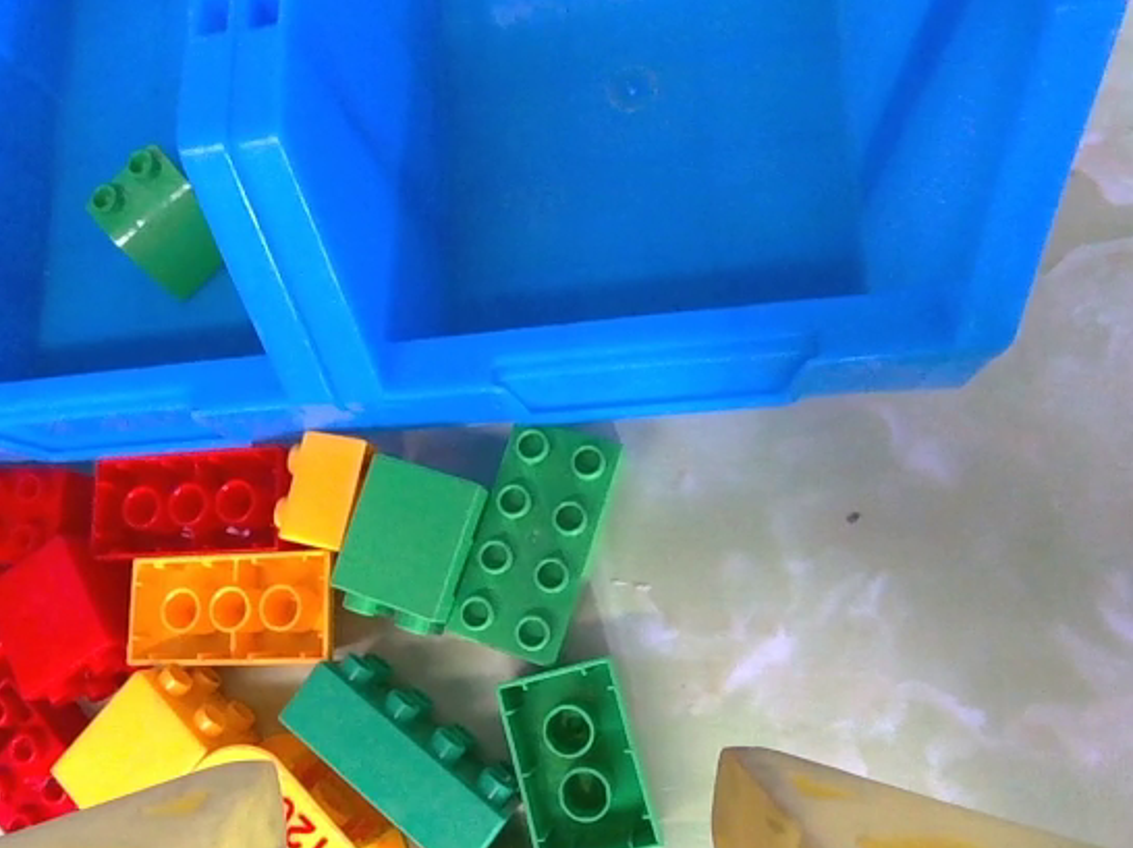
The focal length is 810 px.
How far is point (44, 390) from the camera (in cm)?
22.3
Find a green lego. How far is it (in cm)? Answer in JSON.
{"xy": [148, 208], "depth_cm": 25.7}
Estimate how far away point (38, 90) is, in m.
0.300
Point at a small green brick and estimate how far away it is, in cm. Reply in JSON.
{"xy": [416, 517], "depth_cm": 21.7}
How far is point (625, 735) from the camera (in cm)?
20.1
